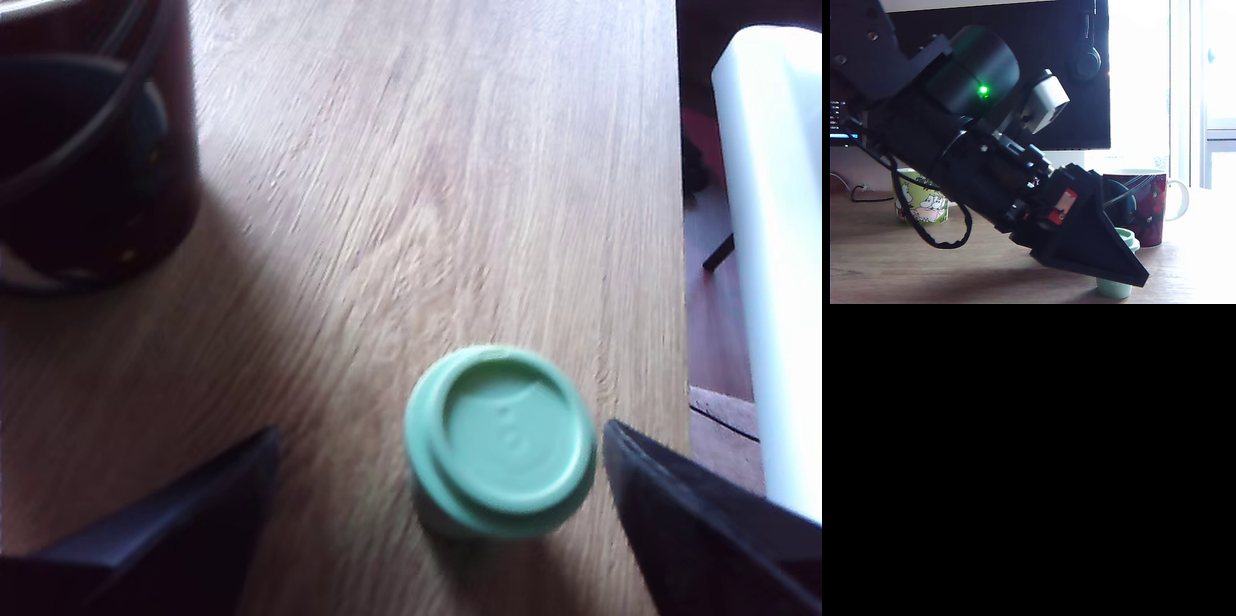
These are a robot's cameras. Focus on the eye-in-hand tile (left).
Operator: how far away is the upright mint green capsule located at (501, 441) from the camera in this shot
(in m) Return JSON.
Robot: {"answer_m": 0.105}
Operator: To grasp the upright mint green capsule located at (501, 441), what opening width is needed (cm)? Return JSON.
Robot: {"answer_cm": 3.5}
